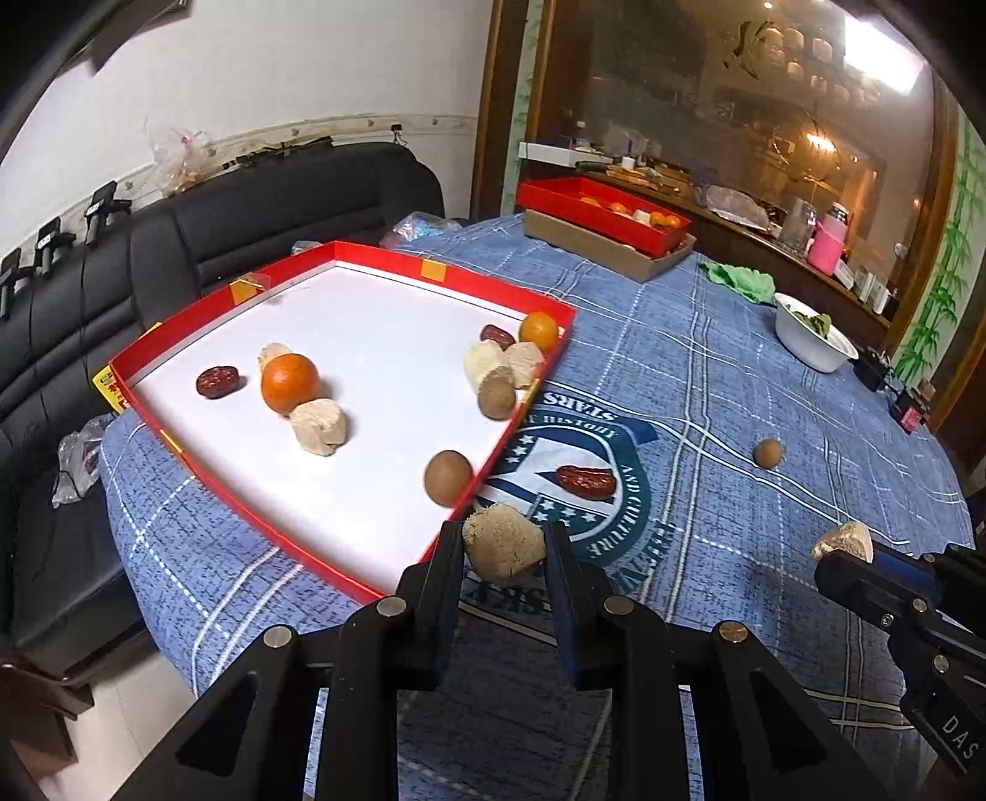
Which fits the blank to make this true, closer to or farther from: 'the rough beige chunk is ___ the camera than the dark red date seen at (217, 381)'? Answer in JSON.
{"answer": "closer to"}
In pixel coordinates where y counts downward from the top row, which of the rough beige chunk or the dark red date seen at (217, 381) has the larger y value? Answer in JSON.
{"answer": "the rough beige chunk"}
To make space for a caption beside the brown round fruit seen at (448, 478), away from the dark red date seen at (217, 381), should the image be padded on the right or left edge? Answer in JSON.
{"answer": "right"}
Rebuilding this photo as paper cutout layers, should the rough beige chunk be placed in front of the dark red date seen at (217, 381)? Answer in JSON.
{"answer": "yes"}
If the arm was aimed at the rough beige chunk but stopped at the orange seen at (290, 381), on which side of its target did it miss, right or left? Answer in JSON.
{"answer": "left"}
A vertical line starts at the photo's centre and slides sideways. To cross the dark red date seen at (217, 381) before reaching a side edge, which way should it slide, right or left? Answer in JSON.
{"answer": "left"}
